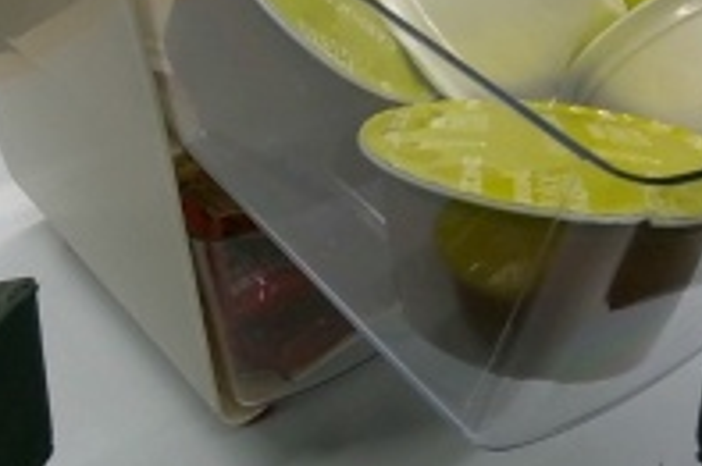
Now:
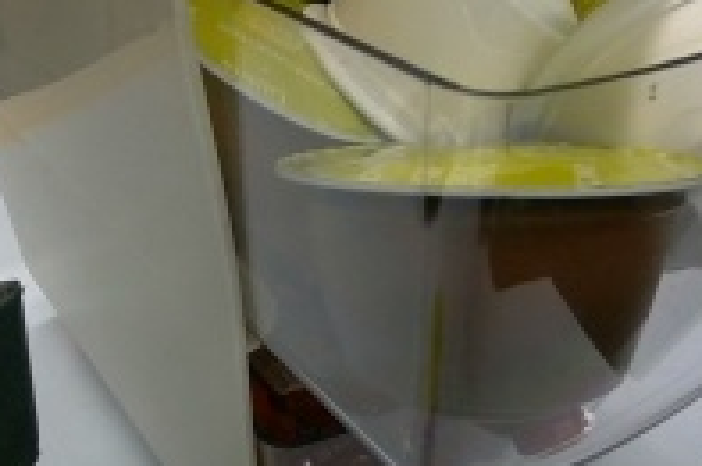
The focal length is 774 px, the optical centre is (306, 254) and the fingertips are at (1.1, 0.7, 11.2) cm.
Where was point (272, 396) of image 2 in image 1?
[206, 214]
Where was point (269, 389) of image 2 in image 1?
[205, 209]
